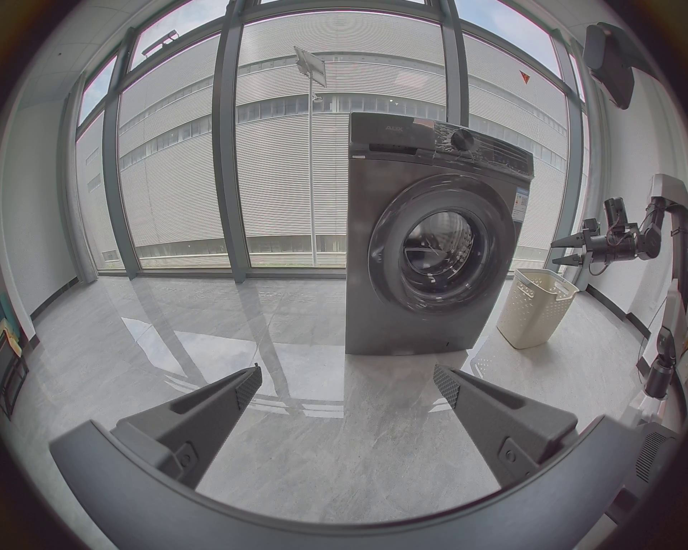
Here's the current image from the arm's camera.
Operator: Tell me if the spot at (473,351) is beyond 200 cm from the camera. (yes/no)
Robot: No.
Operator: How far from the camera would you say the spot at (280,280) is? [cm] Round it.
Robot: 131 cm.
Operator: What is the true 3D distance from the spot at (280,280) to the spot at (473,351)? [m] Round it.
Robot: 1.27 m.
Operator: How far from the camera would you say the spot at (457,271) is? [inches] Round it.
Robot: 22 in.
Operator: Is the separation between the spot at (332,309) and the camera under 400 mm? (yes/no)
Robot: No.
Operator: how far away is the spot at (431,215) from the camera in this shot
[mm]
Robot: 476 mm.
